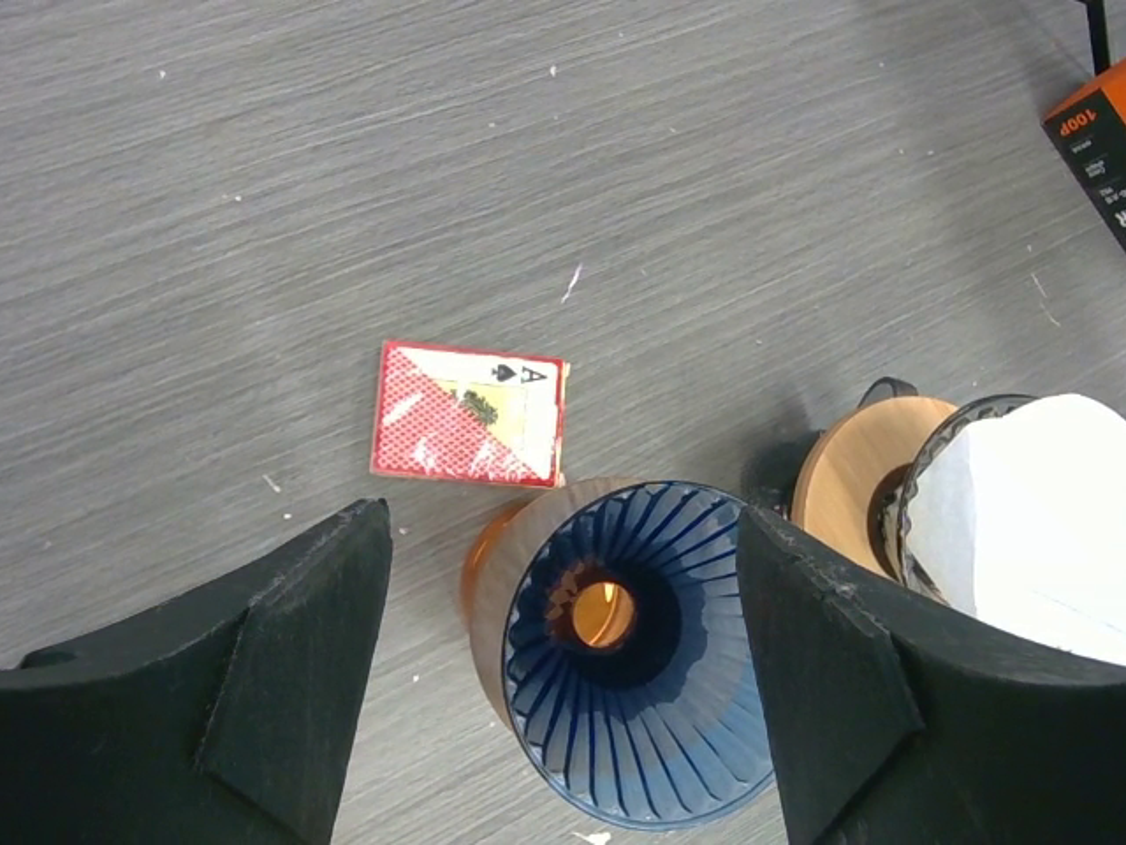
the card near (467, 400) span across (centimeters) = 6
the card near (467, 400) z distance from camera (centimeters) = 38
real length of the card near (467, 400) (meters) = 0.09
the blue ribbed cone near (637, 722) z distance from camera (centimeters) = 24
